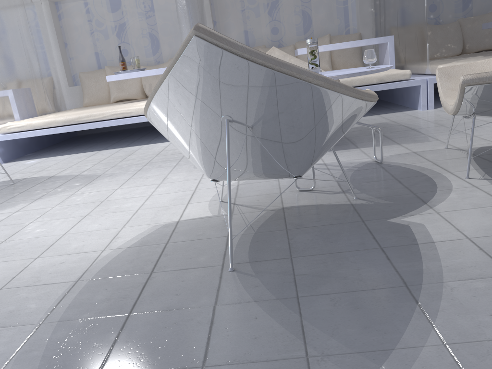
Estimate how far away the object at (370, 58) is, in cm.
213.9
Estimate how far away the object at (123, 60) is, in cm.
507.6
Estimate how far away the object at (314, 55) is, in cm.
228.1
